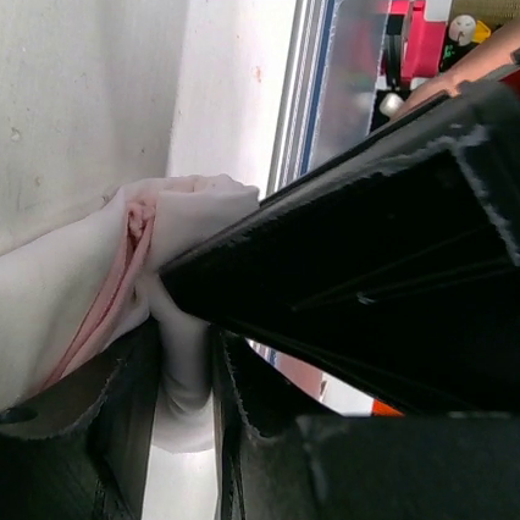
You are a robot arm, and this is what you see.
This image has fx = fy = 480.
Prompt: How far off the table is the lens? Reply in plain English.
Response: The camera is at 2.6 in.

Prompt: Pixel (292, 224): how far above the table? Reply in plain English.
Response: It's 1.9 in up.

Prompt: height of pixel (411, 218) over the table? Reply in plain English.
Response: It's 2.7 in up.

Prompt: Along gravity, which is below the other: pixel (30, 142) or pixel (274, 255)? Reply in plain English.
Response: It's pixel (30, 142).

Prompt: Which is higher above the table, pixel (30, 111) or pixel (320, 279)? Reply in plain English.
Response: Pixel (320, 279) is higher.

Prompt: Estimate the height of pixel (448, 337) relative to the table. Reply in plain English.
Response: Its height is 3.2 in.

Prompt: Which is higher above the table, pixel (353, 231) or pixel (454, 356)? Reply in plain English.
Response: It's pixel (454, 356).

